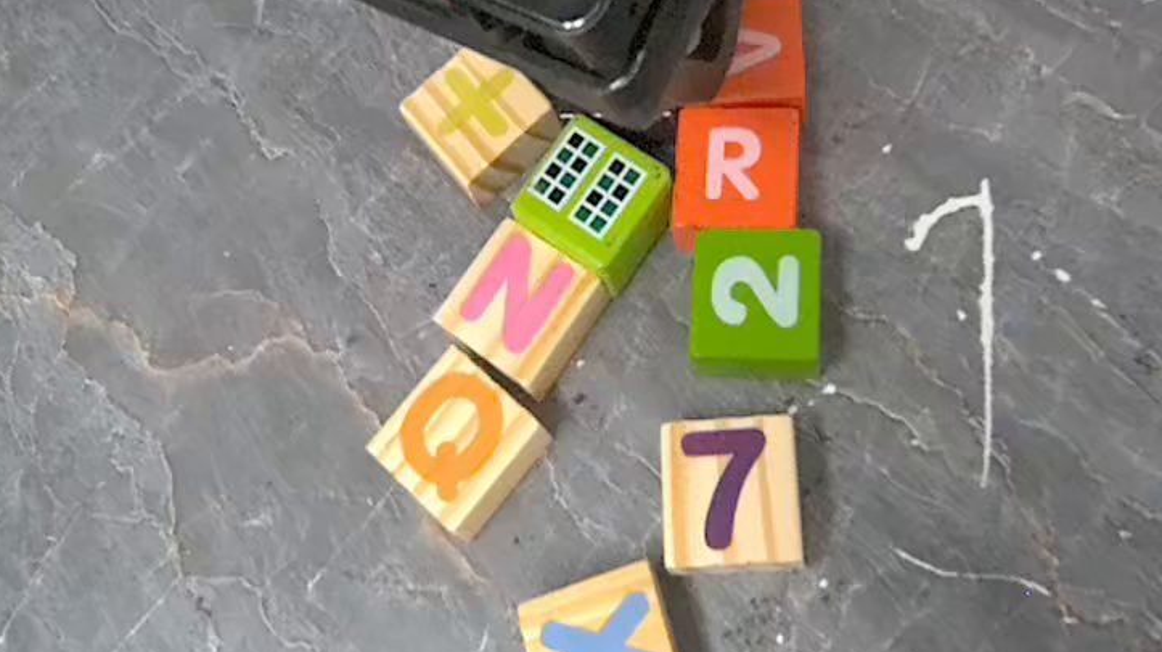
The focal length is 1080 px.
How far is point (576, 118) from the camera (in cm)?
26.3
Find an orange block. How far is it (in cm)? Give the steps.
Pixel: (741, 145)
Endpoints: (676, 177), (798, 180)
Span in pixels = sqrt((798 - 676)^2 + (180 - 177)^2) = 122 px
True span: about 2.9 cm
Distance = focal length * true span / span in pixels = 1080 * 2.9 / 122 = 25.7 cm
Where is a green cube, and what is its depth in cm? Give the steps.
Pixel: (751, 265)
Endpoints: (754, 378), (757, 230)
Span in pixels = sqrt((757 - 754)^2 + (378 - 230)^2) = 148 px
True span: about 3.2 cm
Distance = focal length * true span / span in pixels = 1080 * 3.2 / 148 = 23.4 cm
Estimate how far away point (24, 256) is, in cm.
29.3
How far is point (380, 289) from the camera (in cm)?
27.5
